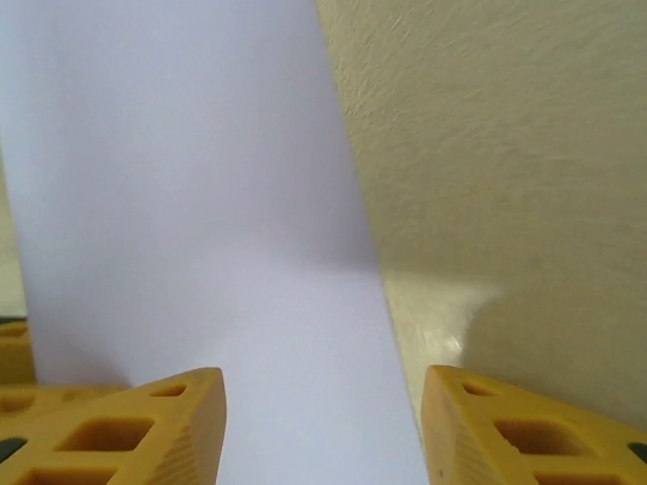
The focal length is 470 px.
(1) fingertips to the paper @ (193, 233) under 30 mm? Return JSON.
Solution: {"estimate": false}
